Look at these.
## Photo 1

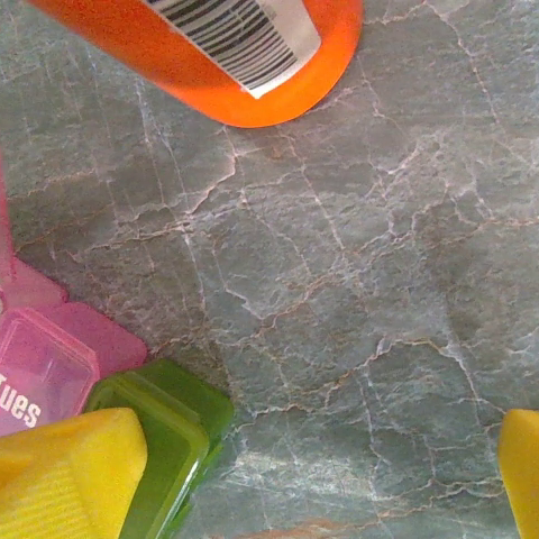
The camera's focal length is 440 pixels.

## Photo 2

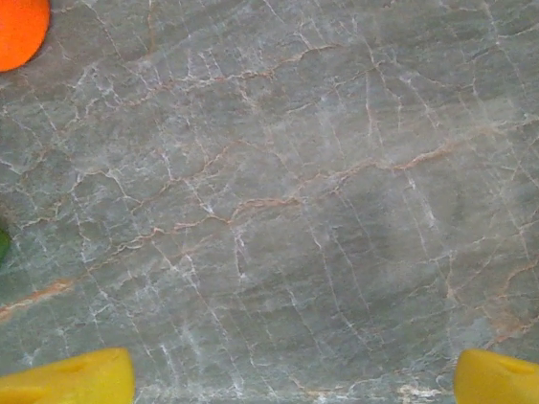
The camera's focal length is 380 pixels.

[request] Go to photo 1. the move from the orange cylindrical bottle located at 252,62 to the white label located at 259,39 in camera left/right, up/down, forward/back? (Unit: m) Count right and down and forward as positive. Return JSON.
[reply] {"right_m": 0.002, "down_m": -0.001, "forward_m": -0.005}
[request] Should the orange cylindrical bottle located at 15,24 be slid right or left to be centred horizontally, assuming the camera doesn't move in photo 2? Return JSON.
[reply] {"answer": "right"}
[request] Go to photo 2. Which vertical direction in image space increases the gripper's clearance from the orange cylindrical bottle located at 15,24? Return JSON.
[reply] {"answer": "down"}
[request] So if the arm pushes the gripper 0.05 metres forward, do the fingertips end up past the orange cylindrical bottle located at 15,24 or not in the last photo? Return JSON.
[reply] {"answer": false}
